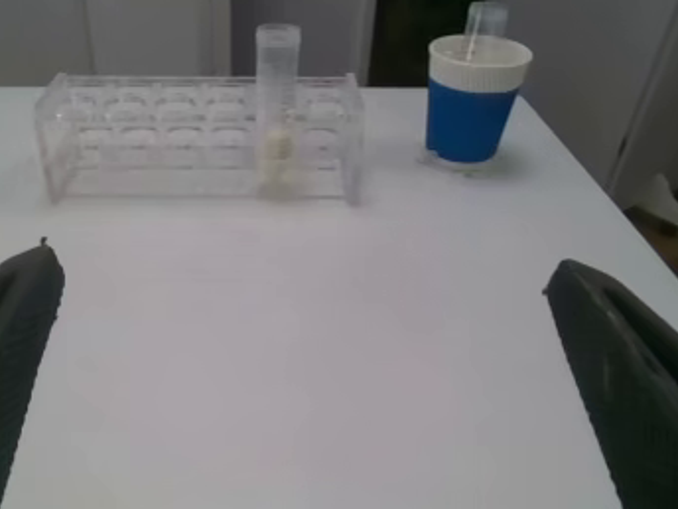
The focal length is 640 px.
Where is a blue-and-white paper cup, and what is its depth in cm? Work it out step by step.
Location: (474, 85)
Edges: (475, 163), (481, 37)
Span in pixels = sqrt((481 - 475)**2 + (163 - 37)**2) = 126 px
Real span ~ 9.8 cm
Depth = focal length * real span / span in pixels = 640 * 9.8 / 126 = 49.8 cm
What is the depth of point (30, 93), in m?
0.667
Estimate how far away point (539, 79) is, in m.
1.535
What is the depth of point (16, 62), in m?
1.373
